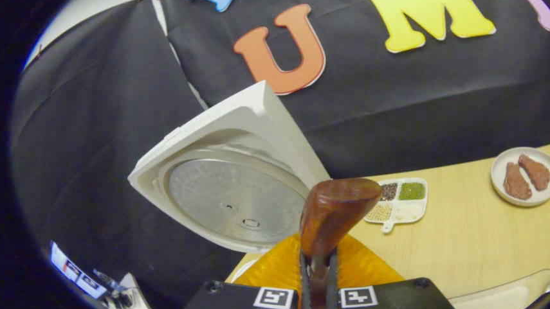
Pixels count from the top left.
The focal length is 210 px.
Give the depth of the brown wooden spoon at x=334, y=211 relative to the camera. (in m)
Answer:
0.078 m
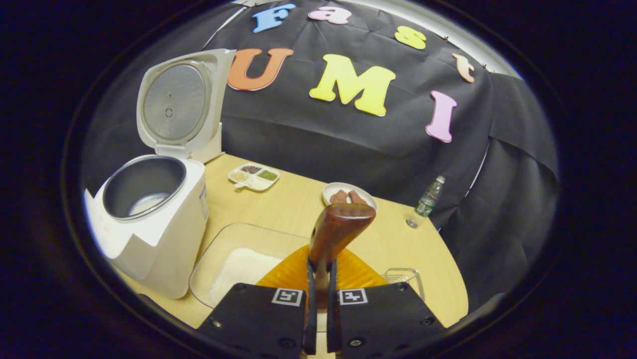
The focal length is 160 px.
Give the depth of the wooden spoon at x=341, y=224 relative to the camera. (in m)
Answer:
0.078 m
